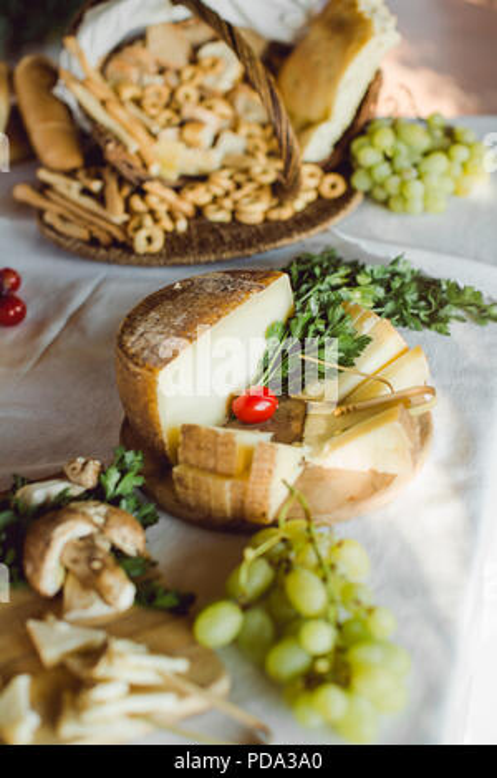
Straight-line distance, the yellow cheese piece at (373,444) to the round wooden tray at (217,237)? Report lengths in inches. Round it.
13 in
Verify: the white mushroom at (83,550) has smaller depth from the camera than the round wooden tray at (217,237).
Yes
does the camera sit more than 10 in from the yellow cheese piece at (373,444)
Yes
